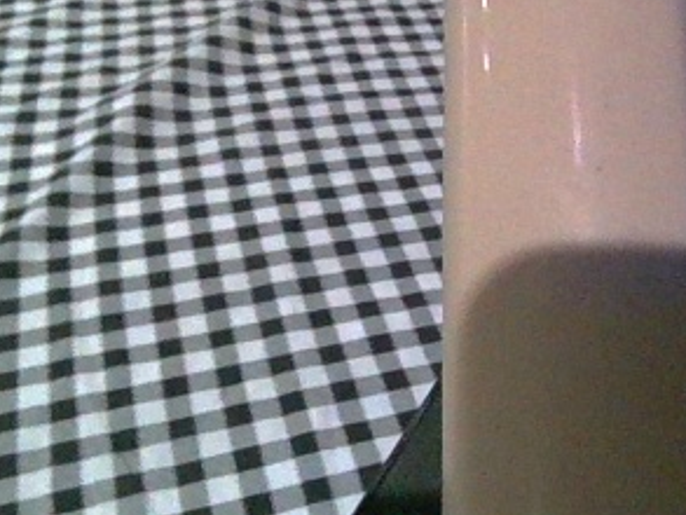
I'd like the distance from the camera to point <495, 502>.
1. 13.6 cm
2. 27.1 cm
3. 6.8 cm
3
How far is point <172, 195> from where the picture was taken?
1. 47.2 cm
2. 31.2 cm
1
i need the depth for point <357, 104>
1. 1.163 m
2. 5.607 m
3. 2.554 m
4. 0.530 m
4
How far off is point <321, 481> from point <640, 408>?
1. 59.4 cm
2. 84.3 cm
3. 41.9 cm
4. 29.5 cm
4
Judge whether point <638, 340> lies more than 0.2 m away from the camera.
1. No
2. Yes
1
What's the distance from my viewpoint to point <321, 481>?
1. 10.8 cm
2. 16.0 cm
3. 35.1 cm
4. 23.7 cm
3
